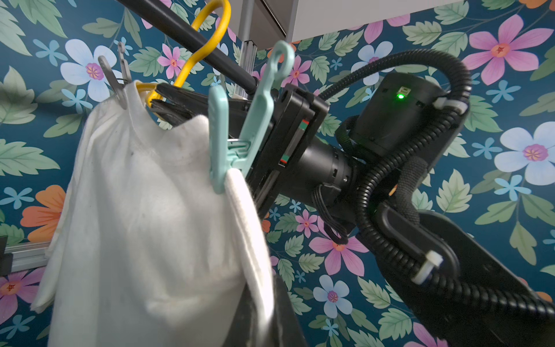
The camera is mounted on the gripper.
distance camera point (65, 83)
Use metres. 0.305 m
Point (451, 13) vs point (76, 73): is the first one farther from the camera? yes
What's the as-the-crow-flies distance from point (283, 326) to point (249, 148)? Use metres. 0.071 m
